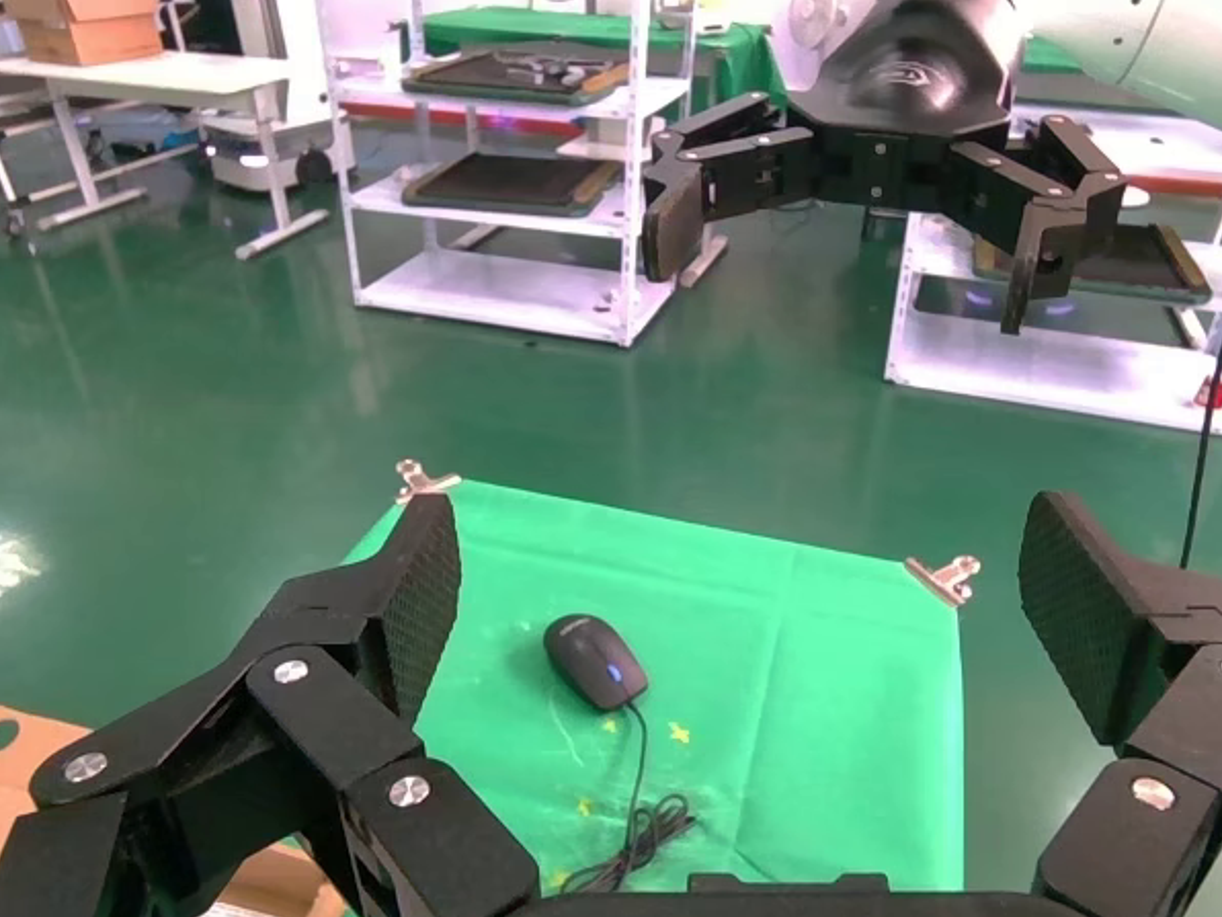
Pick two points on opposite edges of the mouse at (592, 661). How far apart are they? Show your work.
True size: about 5.4 cm
Opposite edges: (571, 683), (617, 637)
Size in pixels = sqrt((617 - 571)^2 + (683 - 637)^2) = 65 px
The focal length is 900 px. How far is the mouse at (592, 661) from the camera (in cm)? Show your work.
Distance from the camera = focal length * true size / size in pixels = 900 * 5.4 / 65 = 74.8 cm
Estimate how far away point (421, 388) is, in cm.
237.4
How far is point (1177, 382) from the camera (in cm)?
251.0
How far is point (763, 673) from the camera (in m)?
0.797
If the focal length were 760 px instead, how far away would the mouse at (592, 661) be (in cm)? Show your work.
Distance from the camera = focal length * true size / size in pixels = 760 * 5.4 / 65 = 63.1 cm
